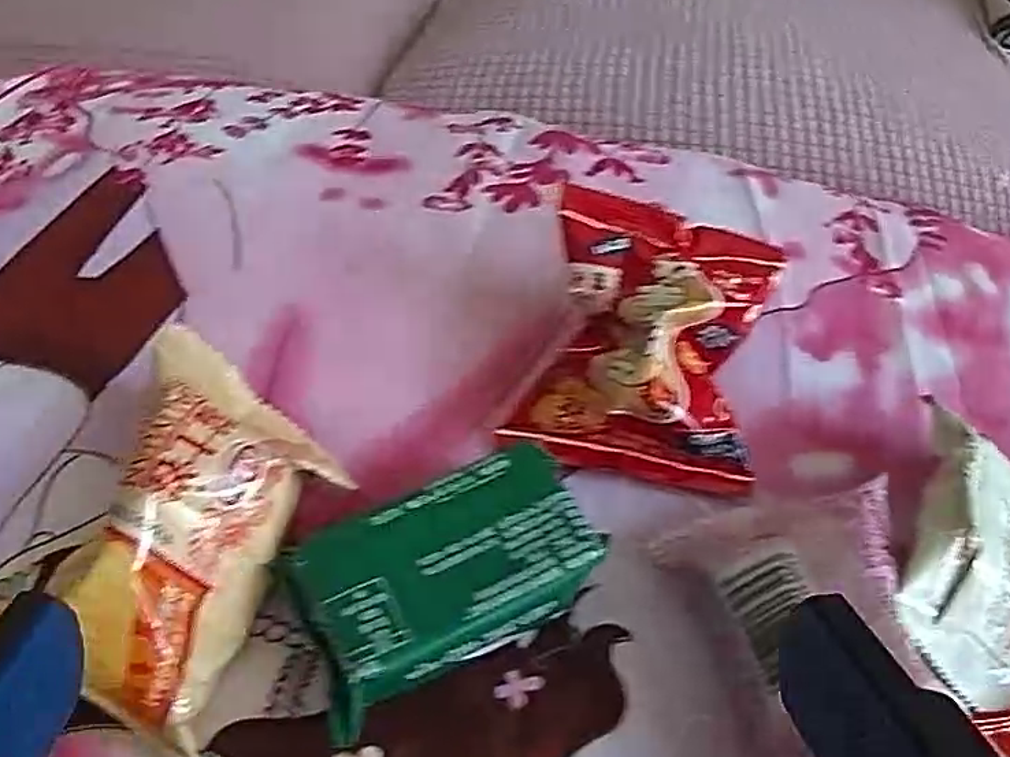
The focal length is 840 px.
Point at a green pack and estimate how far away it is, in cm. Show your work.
Location: (444, 586)
Edges: (322, 645), (570, 493)
Apparent span = sqrt((570 - 322)^2 + (645 - 493)^2) = 291 px
Actual span: about 6.9 cm
Depth = focal length * actual span / apparent span = 840 * 6.9 / 291 = 19.9 cm
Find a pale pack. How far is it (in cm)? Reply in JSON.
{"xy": [977, 566], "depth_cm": 16.5}
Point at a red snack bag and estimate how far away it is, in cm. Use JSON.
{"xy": [642, 367], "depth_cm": 21.8}
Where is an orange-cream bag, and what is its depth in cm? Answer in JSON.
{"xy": [190, 531], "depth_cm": 19.0}
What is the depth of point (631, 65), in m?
0.39
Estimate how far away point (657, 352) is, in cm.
21.9
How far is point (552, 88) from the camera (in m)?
0.39
